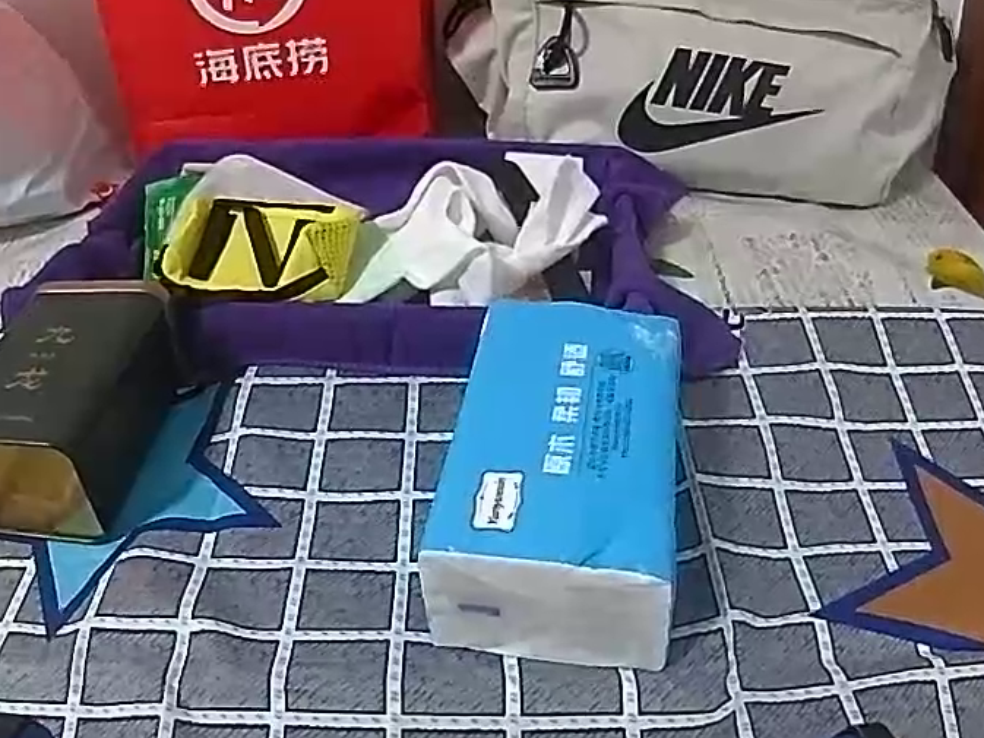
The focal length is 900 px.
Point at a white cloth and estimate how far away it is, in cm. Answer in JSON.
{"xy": [458, 243], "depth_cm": 43.9}
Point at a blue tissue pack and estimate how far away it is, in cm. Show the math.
Position in the image: (547, 539)
Endpoints: (440, 472), (674, 490)
Size in pixels = sqrt((674 - 440)**2 + (490 - 472)**2) = 235 px
True size ~ 8.4 cm
Depth = focal length * true size / size in pixels = 900 * 8.4 / 235 = 32.2 cm
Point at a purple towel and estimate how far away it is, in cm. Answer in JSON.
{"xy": [221, 336], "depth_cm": 45.0}
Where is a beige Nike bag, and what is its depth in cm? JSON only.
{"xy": [733, 59], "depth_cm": 52.9}
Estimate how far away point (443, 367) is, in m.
0.449
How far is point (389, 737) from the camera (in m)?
0.311
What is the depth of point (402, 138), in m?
0.585
